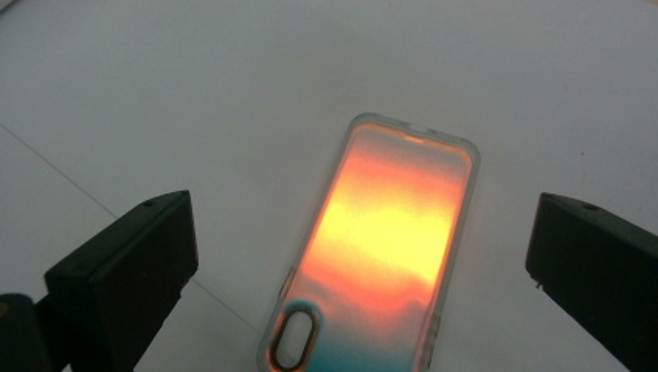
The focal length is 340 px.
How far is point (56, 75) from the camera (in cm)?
23.4
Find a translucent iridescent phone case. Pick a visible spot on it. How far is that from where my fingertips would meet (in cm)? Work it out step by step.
Where the fingertips would meet: pixel (355, 205), depth ≈ 11.2 cm
Translucent iridescent phone case: pixel (367, 282), depth ≈ 17.4 cm
Ahead = object depth - fingertip depth = 17.4 - 11.2 = 6.2 cm
Right of the fingertips ≈ 1.1 cm
Down from the fingertips ≈ 4.4 cm
Total distance = √(ahead² + right² + down²) = √(6.2² + 1.1² + 4.4²) = 7.7 cm
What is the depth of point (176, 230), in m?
0.082
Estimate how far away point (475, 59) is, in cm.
21.9
